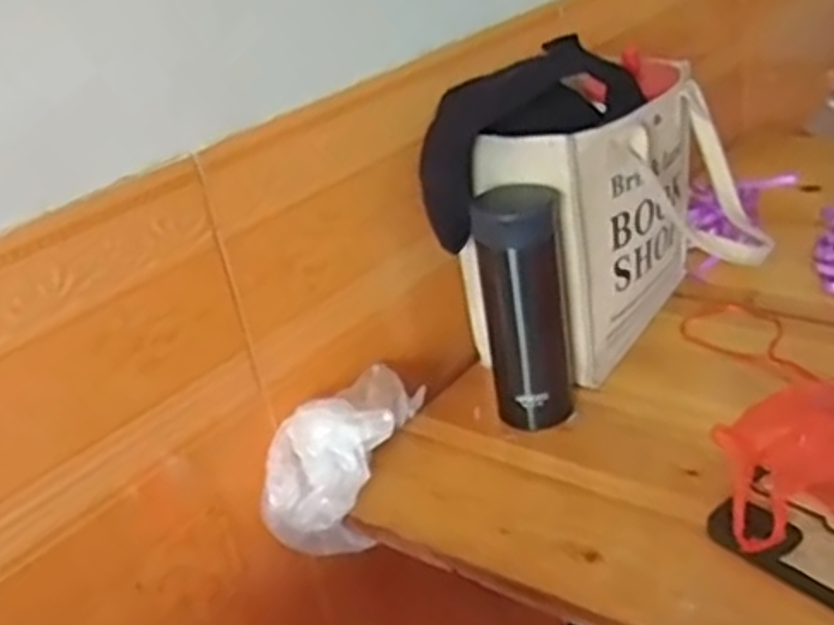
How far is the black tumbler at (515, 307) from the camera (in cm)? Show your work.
Opposite edges: (512, 185), (532, 430)
Real size ≈ 19.5 cm
Size in the image = √((532 - 512)² + (430 - 185)²) = 246 px
Focal length ≈ 960 px
Depth = focal length × real size / size in the image = 960 × 19.5 / 246 = 76.1 cm
